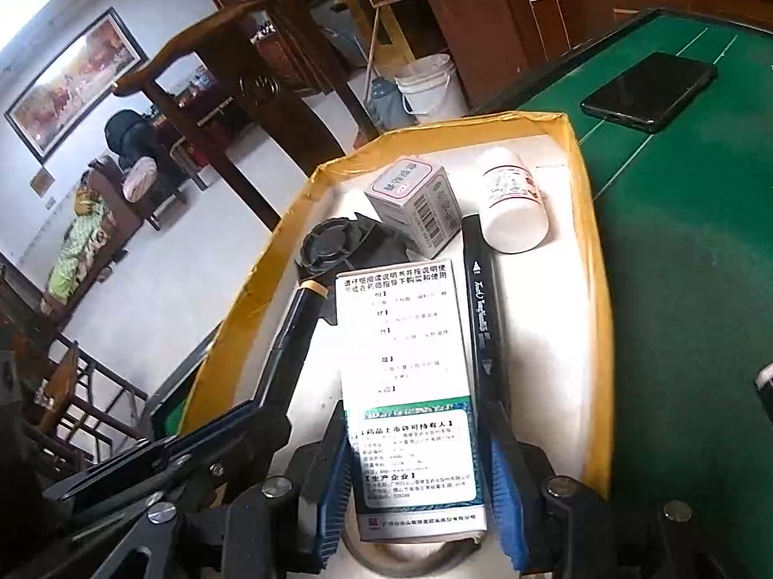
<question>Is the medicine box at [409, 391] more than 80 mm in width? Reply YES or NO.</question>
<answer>NO</answer>
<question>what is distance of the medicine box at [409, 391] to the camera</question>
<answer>9.9 cm</answer>
